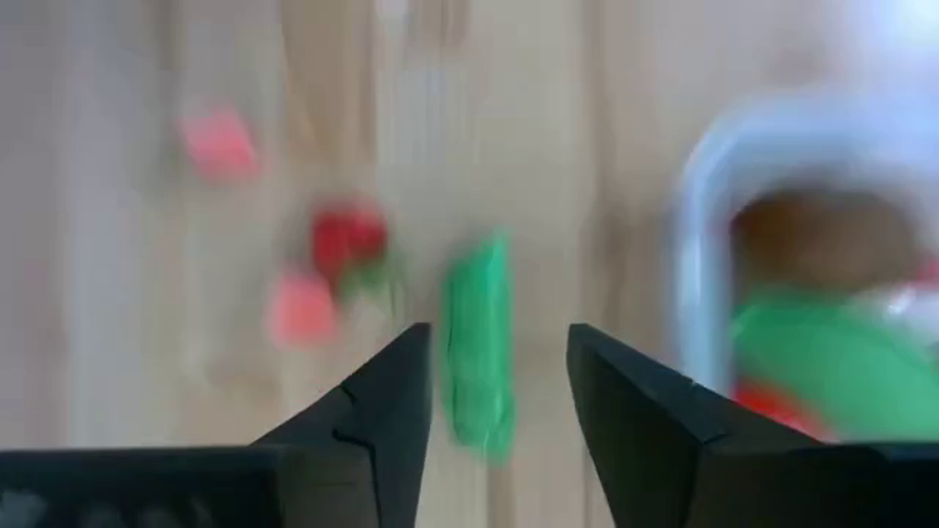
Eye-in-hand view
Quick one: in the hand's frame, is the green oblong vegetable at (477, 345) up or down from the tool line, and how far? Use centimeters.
Move the gripper 4.0 cm down.
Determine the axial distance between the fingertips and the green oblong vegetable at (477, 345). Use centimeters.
Looks like 7.0 cm.
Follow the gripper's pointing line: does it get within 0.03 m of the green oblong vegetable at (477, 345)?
Nope
